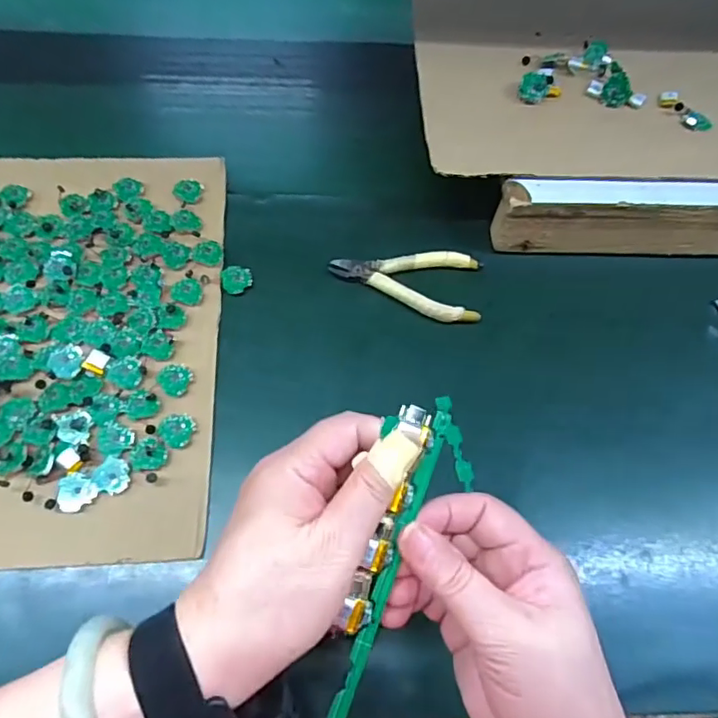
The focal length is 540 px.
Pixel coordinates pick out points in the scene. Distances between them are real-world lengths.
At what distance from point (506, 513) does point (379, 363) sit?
18.8 cm

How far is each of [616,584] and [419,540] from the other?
20.0cm

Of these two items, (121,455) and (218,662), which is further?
(121,455)

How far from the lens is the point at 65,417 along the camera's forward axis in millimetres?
383

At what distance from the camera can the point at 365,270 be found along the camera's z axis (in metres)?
0.450

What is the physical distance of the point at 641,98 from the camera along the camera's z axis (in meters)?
0.467

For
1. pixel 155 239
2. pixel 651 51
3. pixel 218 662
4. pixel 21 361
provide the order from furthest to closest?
1. pixel 651 51
2. pixel 155 239
3. pixel 21 361
4. pixel 218 662

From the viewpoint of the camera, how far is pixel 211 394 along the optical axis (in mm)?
404

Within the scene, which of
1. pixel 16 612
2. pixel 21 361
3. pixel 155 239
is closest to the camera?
pixel 16 612

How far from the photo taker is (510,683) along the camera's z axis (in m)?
0.217

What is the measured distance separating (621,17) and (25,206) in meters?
0.570

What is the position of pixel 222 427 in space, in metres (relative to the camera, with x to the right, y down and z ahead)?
(-0.100, 0.050, 0.395)

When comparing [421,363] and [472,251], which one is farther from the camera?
[472,251]

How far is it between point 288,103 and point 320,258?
0.725 ft

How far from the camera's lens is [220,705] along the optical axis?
0.679ft

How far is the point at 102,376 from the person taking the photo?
39.7 centimetres

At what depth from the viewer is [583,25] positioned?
0.507 m

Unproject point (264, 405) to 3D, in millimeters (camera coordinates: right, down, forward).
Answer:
(-72, 36, 409)

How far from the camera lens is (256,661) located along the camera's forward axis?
0.210m

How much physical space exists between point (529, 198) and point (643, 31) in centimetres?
24.4

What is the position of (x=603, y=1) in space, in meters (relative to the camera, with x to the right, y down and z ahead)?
(0.234, -0.342, 0.514)

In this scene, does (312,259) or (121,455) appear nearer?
(121,455)

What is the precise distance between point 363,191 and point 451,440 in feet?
0.817
